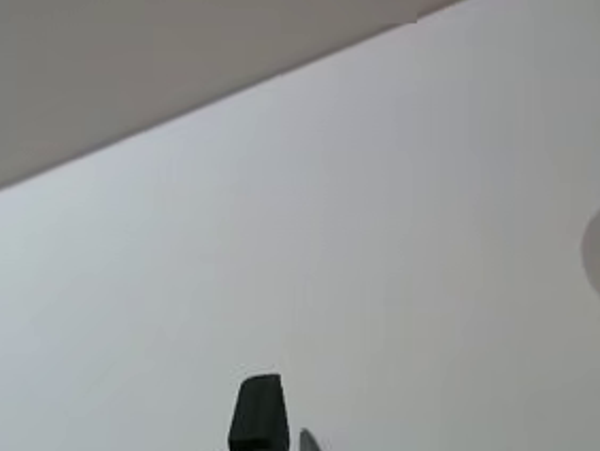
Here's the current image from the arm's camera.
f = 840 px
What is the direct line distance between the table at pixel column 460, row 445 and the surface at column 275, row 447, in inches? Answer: They're about 6.9 inches apart.
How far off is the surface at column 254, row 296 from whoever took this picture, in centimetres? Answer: It's about 39.8 centimetres away.
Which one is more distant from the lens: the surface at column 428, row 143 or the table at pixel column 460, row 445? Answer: The surface at column 428, row 143, I'd say.
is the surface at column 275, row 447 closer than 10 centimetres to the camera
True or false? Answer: false
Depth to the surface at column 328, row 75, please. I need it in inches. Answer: The depth is 19.7 inches.
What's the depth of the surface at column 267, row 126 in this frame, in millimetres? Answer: Somewhere near 476 millimetres.
